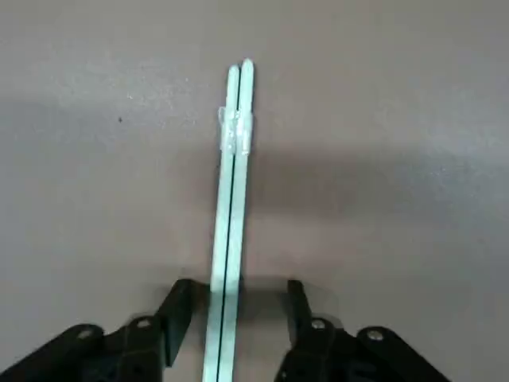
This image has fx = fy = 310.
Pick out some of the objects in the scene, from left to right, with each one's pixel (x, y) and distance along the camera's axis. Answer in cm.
1. pale green chopstick: [213, 333]; 15.3 cm
2. pale green chopstick: [227, 347]; 15.4 cm

